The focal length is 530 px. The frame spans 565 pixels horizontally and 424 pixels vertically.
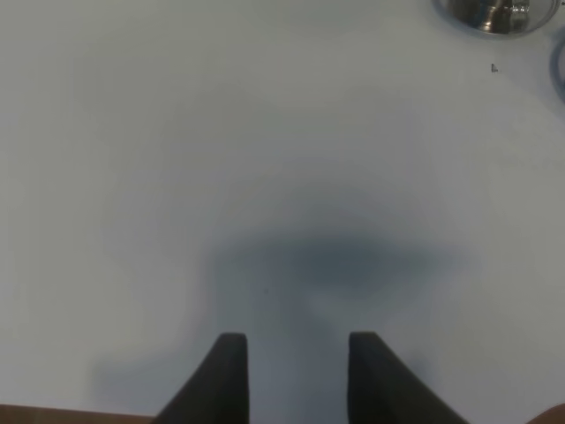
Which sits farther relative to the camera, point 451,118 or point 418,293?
point 451,118

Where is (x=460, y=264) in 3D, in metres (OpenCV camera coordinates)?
(0.111, 0.032, 0.346)

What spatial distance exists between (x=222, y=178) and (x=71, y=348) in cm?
14.7

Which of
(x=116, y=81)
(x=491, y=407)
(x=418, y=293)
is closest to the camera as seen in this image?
(x=491, y=407)

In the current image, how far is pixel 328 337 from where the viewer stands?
33.0 cm

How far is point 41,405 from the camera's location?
323mm

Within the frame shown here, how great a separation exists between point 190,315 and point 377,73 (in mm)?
230

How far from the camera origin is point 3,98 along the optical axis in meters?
0.424

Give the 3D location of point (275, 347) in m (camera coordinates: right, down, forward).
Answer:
(-0.007, 0.081, 0.330)

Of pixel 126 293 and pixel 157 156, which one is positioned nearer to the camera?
pixel 126 293

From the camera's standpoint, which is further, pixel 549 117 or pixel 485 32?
pixel 485 32

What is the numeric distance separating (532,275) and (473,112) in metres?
0.127

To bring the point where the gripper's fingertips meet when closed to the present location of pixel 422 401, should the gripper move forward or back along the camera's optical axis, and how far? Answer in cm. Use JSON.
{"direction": "back", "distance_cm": 3.3}

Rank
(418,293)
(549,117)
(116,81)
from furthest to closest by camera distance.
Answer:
(116,81), (549,117), (418,293)

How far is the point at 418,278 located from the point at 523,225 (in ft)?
0.266

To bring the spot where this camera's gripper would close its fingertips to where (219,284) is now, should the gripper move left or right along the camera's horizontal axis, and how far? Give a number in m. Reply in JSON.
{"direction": "left", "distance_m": 0.048}

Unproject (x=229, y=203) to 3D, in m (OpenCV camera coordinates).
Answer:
(-0.041, -0.008, 0.374)

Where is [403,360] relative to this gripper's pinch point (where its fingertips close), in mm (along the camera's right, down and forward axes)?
(65, 56, 197)

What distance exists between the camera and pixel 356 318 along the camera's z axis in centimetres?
33.4

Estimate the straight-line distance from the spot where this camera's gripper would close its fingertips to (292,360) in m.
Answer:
0.210

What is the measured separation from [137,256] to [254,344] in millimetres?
100

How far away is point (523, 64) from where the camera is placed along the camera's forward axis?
0.412m

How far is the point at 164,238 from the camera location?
0.365 m

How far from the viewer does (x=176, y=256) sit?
0.359 m

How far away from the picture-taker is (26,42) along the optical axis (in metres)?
0.446

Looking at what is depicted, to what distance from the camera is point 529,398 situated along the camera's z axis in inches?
12.21
